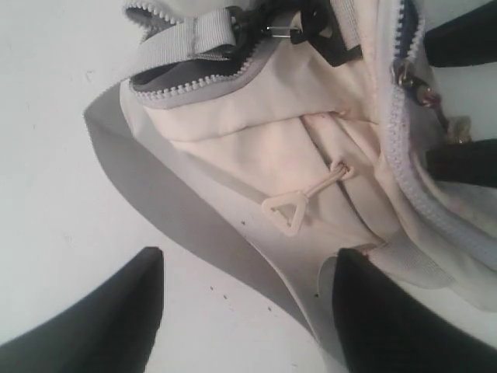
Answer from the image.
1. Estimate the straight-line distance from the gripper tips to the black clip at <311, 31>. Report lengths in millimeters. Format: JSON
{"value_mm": 129}
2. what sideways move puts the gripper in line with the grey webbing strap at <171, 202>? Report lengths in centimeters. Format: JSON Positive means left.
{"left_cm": 5.2}
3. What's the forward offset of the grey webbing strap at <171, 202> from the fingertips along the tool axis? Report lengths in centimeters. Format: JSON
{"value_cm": 12.9}
